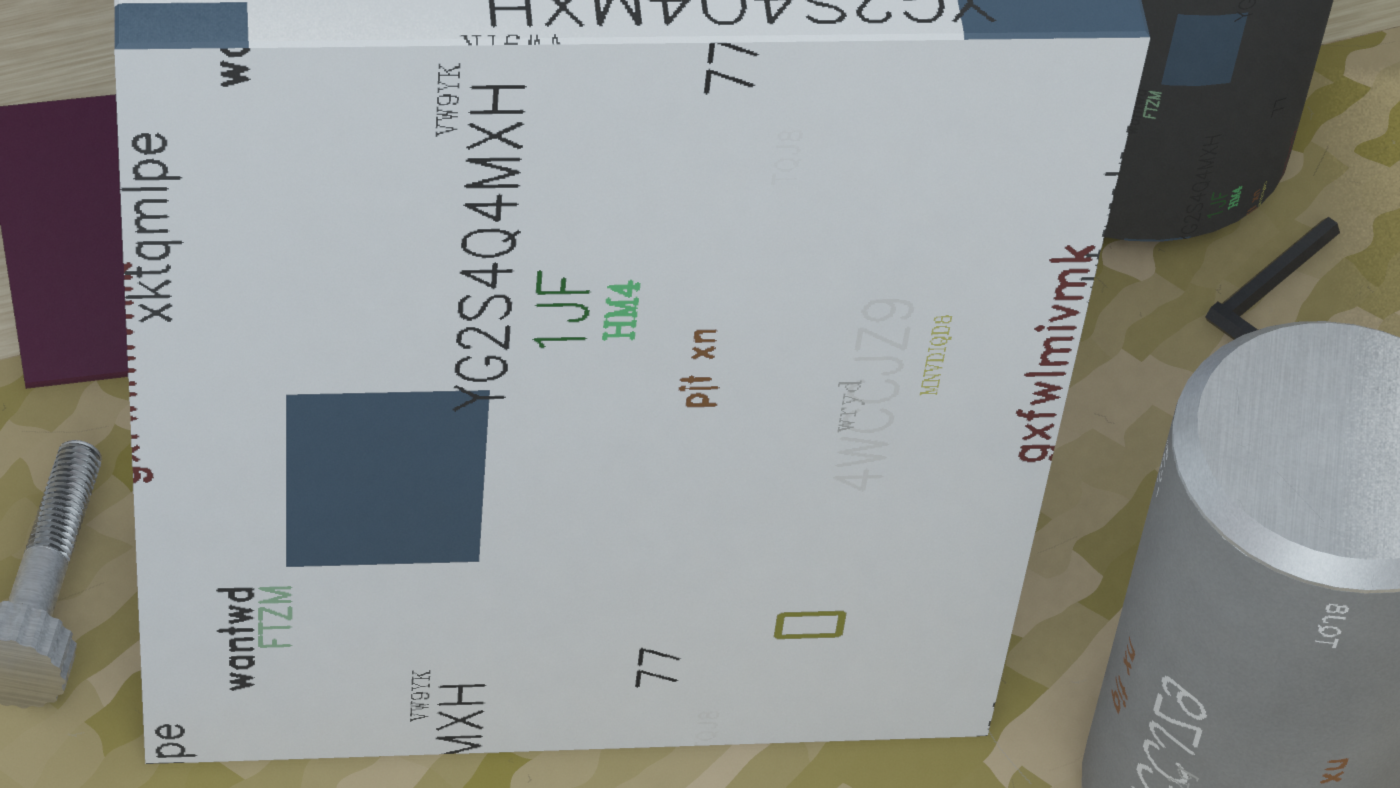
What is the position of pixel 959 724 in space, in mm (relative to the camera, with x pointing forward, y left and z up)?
(856, -55, -70)

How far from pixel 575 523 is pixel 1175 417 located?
11.9 centimetres

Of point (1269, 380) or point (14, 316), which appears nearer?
point (1269, 380)

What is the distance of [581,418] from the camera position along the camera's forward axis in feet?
2.51

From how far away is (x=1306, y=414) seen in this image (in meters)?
0.77

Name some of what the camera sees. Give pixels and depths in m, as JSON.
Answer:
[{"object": "hex key", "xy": [1269, 280], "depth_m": 0.947}, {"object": "bolt", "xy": [40, 582], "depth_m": 0.847}]

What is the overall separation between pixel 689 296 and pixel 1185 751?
0.14 m

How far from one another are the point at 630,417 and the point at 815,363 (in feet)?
0.12

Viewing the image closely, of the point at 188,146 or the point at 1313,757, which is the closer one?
the point at 188,146

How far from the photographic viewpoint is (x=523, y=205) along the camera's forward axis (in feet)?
2.35

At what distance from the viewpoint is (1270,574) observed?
0.75 metres

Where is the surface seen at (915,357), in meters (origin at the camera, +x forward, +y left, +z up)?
(0.761, -0.041, 0.007)

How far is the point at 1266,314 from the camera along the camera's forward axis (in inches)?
37.25

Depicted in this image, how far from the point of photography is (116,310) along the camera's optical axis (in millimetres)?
915

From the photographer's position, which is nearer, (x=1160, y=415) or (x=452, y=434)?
(x=452, y=434)

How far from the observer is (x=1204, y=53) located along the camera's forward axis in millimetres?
902

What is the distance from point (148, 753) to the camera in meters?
0.83

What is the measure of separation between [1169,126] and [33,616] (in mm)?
281
